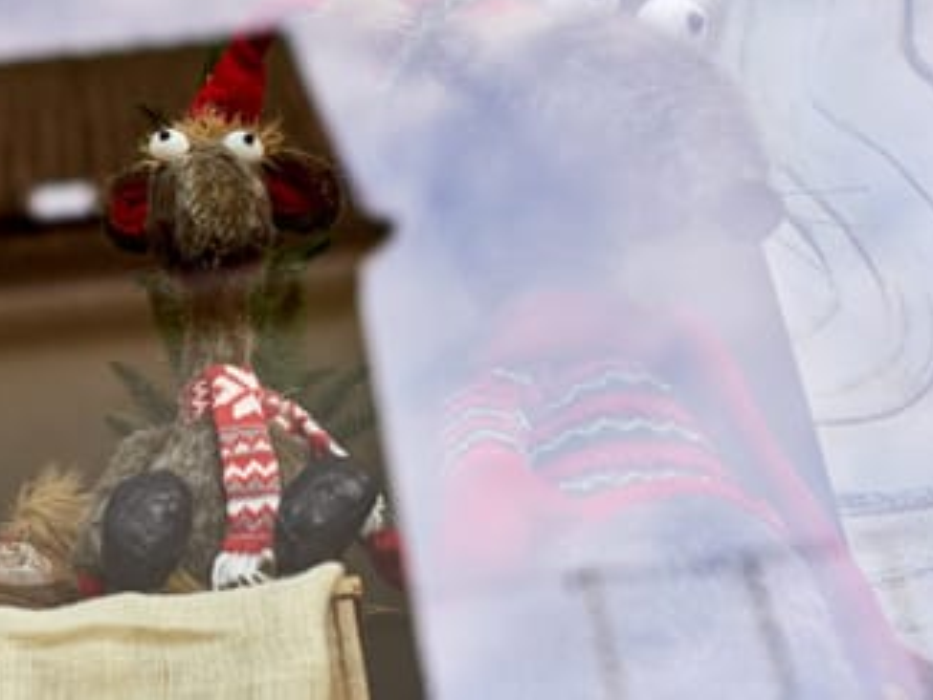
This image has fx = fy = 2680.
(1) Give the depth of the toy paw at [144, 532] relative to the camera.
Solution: Looks like 64.6 in.
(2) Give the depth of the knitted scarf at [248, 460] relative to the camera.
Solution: Looks like 65.5 in.
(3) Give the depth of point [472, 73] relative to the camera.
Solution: Looks like 74.4 in.
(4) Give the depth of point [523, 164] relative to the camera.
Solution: Looks like 74.0 in.
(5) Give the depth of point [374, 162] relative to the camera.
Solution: Looks like 76.8 in.
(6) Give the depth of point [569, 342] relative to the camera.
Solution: Looks like 70.2 in.
